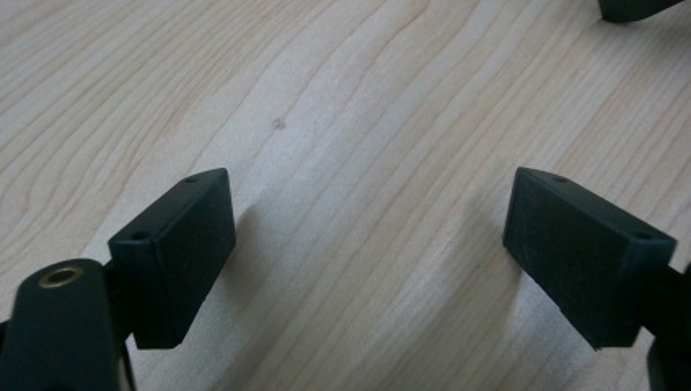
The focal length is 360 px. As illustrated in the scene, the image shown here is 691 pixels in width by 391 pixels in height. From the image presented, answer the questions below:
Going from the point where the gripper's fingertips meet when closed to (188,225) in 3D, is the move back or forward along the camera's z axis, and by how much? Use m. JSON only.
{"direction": "back", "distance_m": 0.038}

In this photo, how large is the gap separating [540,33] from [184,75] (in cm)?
13.0

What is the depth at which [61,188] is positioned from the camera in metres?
0.107

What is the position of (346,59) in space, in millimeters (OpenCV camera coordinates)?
(0, -48, 125)

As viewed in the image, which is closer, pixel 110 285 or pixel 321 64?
pixel 110 285

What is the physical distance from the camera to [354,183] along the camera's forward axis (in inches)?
4.28

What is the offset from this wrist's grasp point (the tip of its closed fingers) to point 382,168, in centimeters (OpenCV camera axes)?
(0.7, -0.4, 0.3)

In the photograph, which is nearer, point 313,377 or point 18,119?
point 313,377

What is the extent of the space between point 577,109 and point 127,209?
14.8 cm

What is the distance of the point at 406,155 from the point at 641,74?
0.092 m

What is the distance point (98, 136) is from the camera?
114mm

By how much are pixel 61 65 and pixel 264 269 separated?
10.5 centimetres

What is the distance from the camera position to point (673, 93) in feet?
0.401

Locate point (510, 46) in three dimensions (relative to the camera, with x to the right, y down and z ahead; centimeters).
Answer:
(6.0, -5.5, 12.9)

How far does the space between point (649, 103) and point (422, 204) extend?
0.293 ft

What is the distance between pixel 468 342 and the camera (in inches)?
3.67

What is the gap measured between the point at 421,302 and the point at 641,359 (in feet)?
0.193

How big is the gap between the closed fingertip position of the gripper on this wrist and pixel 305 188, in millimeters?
17

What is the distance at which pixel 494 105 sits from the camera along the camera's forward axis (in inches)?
4.71

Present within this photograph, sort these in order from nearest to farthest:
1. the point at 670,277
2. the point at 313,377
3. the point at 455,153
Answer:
the point at 670,277
the point at 313,377
the point at 455,153

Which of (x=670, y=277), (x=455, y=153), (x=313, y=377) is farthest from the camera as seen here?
(x=455, y=153)

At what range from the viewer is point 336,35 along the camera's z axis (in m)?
0.129

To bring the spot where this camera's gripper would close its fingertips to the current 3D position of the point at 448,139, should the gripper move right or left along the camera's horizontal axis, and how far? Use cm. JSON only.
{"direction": "right", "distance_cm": 2.9}

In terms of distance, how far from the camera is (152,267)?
61 millimetres

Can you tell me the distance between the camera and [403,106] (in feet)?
0.389

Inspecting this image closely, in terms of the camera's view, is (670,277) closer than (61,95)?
Yes

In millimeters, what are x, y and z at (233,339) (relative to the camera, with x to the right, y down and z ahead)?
(-29, 38, 93)
